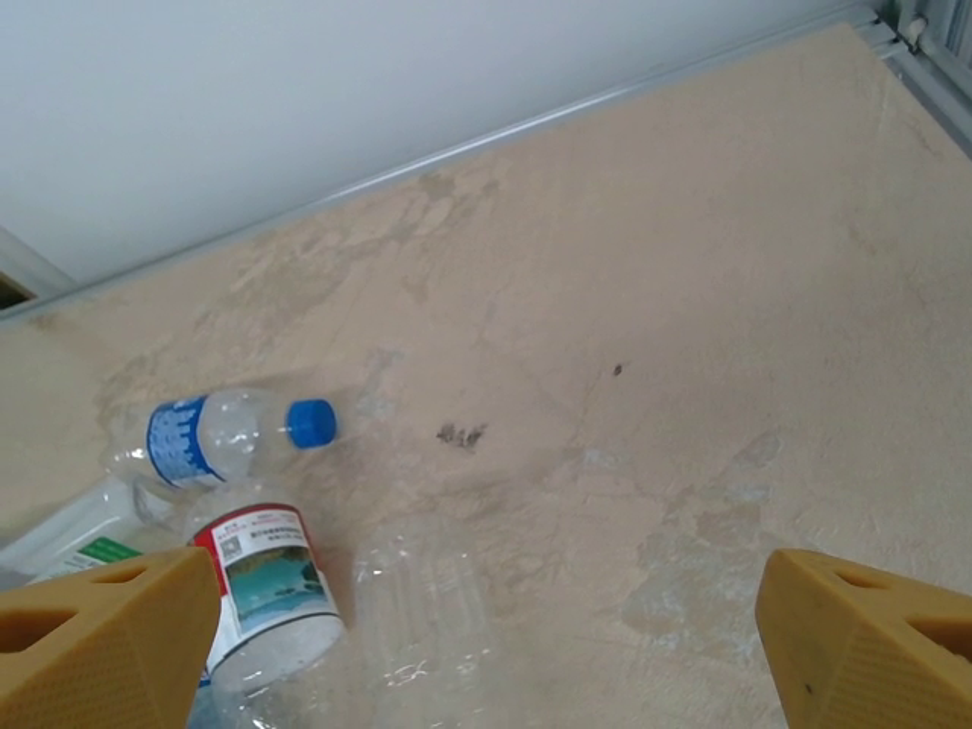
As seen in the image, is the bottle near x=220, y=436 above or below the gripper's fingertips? above
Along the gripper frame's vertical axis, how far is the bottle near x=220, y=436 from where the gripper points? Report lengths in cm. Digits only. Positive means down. 13.3
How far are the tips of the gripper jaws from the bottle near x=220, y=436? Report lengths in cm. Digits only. 31.6
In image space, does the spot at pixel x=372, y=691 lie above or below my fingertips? below
